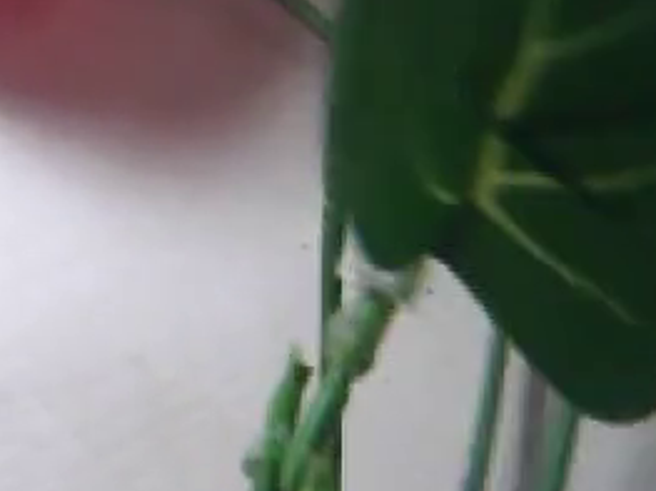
How far back from the lens is point (233, 400)? No need to be exact. 18 centimetres.
40 centimetres: is point (293, 208) farther than that from the camera? (yes/no) No.
Which lies at the greater depth: point (427, 382) or point (76, 66)? Point (76, 66).
Guess how far point (123, 170) is from the lens. No need to be exact. 20 centimetres.
